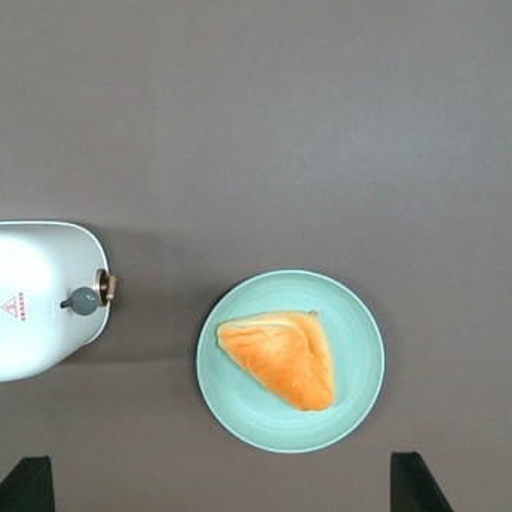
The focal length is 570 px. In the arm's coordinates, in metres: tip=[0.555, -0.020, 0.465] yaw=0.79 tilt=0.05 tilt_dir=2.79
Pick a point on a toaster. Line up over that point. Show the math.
Toaster: at (37, 296)
Spot straight below the gripper: (266, 267)
Error right in the picture ~ -0.184 m
Error up in the picture ~ -0.002 m
Picture right, in the arm's axes = (cos(yaw), sin(yaw)) = (cos(0.79), sin(0.79)) = (0.704, 0.710)
Picture up, in the arm's axes = (-sin(yaw), cos(yaw)) = (-0.710, 0.704)
Move = error right * picture right + error up * picture up = -0.184 * (0.704, 0.710) + (-0.002) * (-0.710, 0.704) = (-0.128, -0.132) m
Goal = tip + move = (0.555, -0.020) + (-0.128, -0.132) = (0.427, -0.152) m
Length of the move = sqrt((-0.128)**2 + (-0.132)**2) = 0.184 m
Lined up before moving (within 0.02 m)? 0.184 >= 0.02, so no
